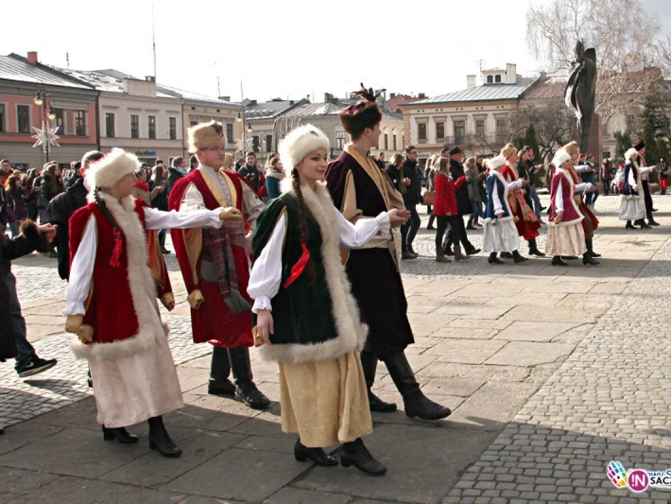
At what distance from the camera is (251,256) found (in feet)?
19.5

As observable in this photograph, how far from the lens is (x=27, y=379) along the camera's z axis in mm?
6997

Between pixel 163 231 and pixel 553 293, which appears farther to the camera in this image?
pixel 163 231

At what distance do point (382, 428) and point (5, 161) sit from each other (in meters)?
14.8

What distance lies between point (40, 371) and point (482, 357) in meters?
3.61

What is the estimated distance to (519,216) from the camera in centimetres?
1348

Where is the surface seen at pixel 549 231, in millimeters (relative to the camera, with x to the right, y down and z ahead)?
(3123, -294, 12680)

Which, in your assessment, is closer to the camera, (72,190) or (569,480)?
(569,480)

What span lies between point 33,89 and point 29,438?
50221mm

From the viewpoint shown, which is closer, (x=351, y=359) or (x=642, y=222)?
(x=351, y=359)

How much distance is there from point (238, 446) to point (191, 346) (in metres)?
2.98

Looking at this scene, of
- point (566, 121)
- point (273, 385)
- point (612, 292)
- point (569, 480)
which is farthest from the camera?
point (566, 121)

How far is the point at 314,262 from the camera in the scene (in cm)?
454

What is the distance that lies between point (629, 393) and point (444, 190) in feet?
26.9

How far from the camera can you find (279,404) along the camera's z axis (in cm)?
601

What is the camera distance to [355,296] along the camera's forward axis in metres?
5.25

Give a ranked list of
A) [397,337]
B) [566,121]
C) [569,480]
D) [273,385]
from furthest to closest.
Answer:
[566,121] → [273,385] → [397,337] → [569,480]

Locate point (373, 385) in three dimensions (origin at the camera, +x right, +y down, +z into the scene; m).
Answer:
(0.28, 0.97, 6.31)

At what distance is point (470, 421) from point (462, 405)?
0.33 meters

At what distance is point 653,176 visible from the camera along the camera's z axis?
133 ft

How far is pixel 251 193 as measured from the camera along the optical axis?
636 centimetres

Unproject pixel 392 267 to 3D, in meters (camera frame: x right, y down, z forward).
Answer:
(0.35, 0.09, 5.30)

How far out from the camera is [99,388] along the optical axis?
5.11 meters
